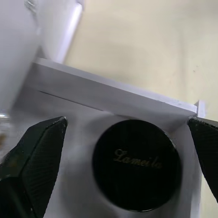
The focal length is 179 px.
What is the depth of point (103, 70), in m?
0.192
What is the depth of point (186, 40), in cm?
21.8
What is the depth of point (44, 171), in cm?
6.5
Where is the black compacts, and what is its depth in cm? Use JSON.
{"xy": [136, 170], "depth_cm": 8.5}
